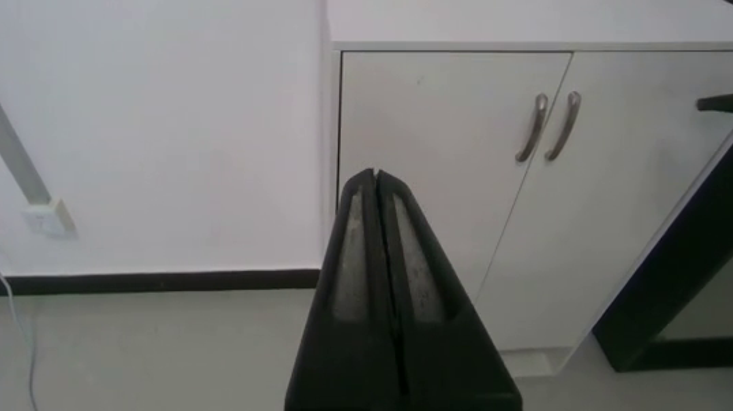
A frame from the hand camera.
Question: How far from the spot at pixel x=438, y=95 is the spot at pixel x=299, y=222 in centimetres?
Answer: Somewhere around 64.2 cm.

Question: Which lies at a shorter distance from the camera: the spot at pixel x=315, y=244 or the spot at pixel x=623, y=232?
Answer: It looks like the spot at pixel x=623, y=232 is nearer.

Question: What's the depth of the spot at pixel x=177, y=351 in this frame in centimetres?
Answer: Roughly 110.9 cm from the viewpoint.

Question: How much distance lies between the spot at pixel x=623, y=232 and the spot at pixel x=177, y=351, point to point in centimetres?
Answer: 103.5 cm

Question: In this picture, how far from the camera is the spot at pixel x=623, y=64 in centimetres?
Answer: Somewhere near 56.2 cm.

